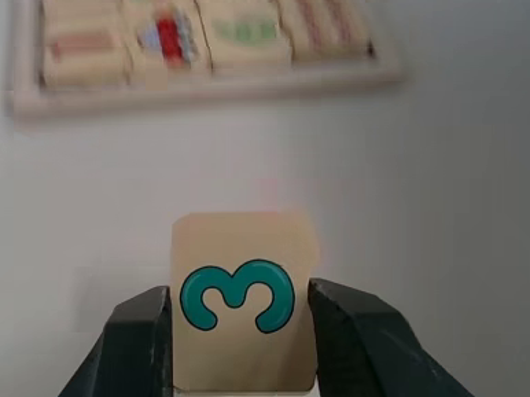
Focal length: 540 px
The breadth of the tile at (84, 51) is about three centimetres.
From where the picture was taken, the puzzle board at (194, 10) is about nineteen centimetres away.
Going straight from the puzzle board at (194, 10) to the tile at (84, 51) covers four centimetres.
